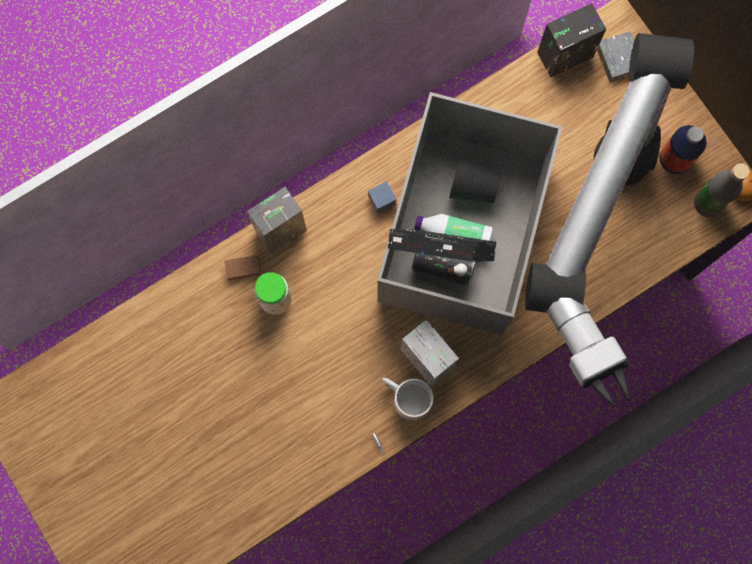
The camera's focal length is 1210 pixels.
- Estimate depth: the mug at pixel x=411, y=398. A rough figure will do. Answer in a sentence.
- The distance from the camera to the mug at pixel x=411, y=398 is 8 feet.
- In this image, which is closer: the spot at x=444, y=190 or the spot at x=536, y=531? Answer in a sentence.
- Comparing how far the spot at x=444, y=190 and the spot at x=536, y=531 are from the camera, the nearer is the spot at x=444, y=190.
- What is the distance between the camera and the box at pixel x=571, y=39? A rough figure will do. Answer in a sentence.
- Looking through the camera, the box at pixel x=571, y=39 is about 8 feet away.
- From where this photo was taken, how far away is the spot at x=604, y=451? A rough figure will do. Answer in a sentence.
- Relative to the camera, the spot at x=604, y=451 sits at a depth of 7 feet.
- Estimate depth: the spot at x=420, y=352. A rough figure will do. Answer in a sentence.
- From the viewpoint of this photo, the spot at x=420, y=352 is 7 feet away.
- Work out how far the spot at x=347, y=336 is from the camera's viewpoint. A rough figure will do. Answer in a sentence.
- The estimated depth of the spot at x=347, y=336 from the camera is 8 feet.
